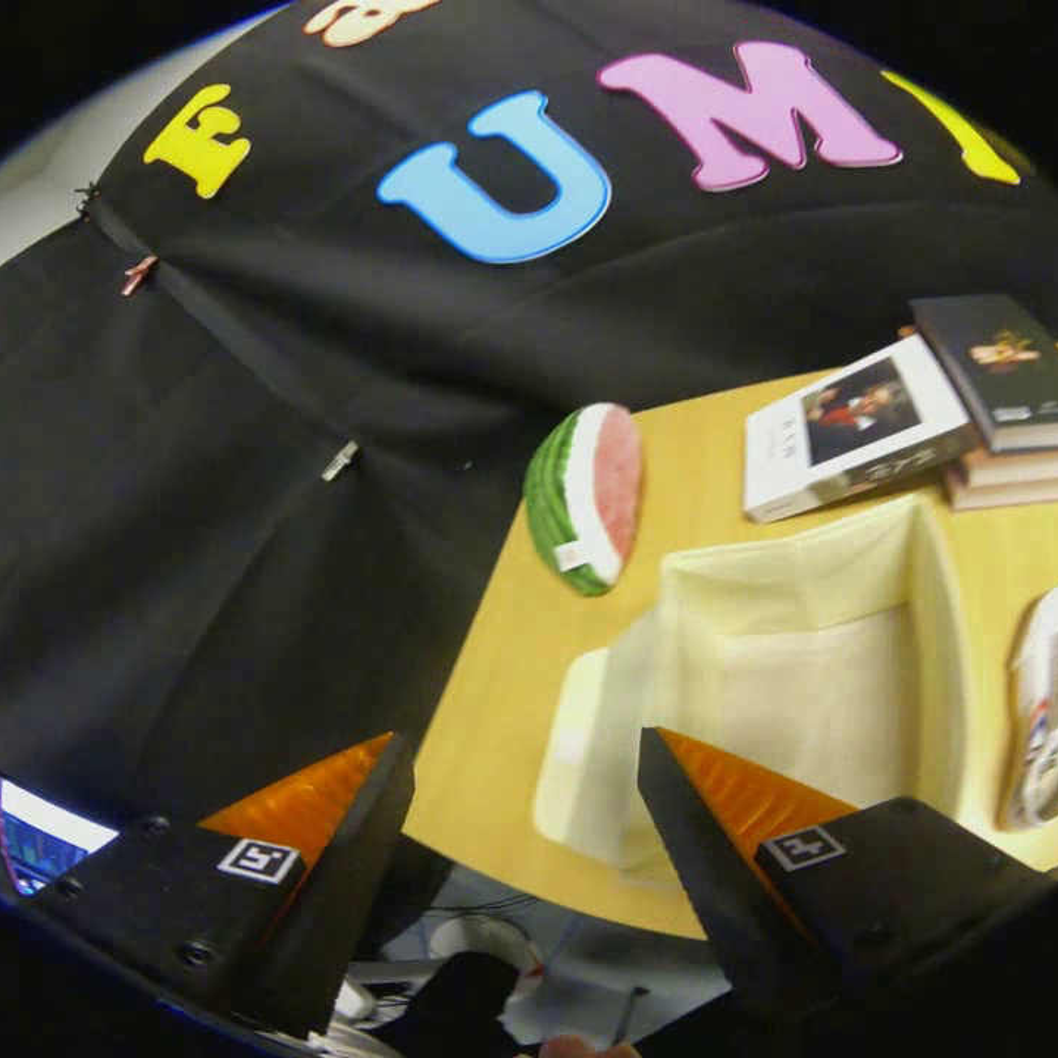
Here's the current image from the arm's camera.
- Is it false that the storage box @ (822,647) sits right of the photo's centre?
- no
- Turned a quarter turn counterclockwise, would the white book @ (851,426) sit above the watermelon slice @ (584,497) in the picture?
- yes
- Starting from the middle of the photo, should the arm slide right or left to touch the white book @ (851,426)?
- right
